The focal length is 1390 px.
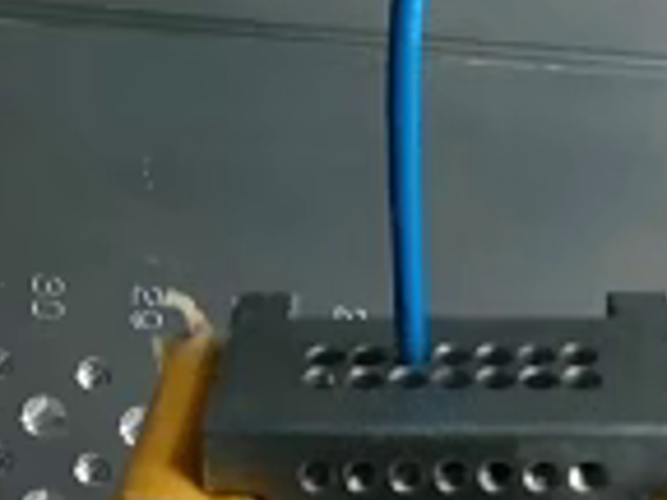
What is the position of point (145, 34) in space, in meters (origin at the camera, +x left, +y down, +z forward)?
(0.034, -0.040, 0.258)

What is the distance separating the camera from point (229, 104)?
0.258 m

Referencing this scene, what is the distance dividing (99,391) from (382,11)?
0.094 m

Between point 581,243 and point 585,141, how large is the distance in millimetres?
19

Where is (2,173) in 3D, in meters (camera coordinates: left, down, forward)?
(0.063, -0.015, 0.271)

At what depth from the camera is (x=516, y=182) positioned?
251 mm

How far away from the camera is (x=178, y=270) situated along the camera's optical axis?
0.883ft

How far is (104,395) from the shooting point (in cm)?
27.9

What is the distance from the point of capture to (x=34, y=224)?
0.273 m

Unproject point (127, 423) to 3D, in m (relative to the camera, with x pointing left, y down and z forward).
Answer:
(0.040, 0.034, 0.281)

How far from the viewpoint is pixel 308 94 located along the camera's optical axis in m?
0.255

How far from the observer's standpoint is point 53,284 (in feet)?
0.903

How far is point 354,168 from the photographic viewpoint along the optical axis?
256 millimetres

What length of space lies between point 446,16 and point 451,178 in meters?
0.030

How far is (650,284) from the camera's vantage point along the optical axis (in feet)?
0.823

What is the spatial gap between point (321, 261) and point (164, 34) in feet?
0.168
